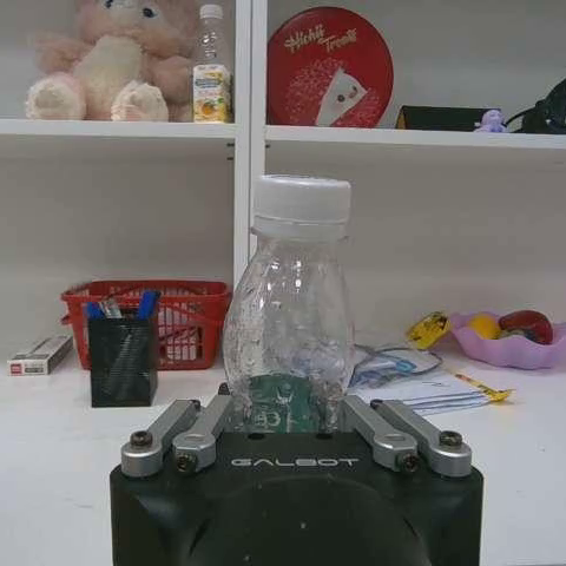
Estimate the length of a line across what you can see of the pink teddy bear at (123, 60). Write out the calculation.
Actual size ≈ 21.5 cm
Endpoints: (39, 60), (190, 60)
Size in pixels = 190 - 39 = 151 px
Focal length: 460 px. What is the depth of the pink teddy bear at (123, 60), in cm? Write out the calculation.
Distance = focal length · actual size / size in pixels = 460 · 21.5 / 151 = 65.5 cm
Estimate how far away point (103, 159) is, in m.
0.74
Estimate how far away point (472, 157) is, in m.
0.67
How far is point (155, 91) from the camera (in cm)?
56.9
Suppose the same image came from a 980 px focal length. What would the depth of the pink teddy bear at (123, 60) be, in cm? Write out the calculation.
Distance = focal length · actual size / size in pixels = 980 · 21.5 / 151 = 139.5 cm
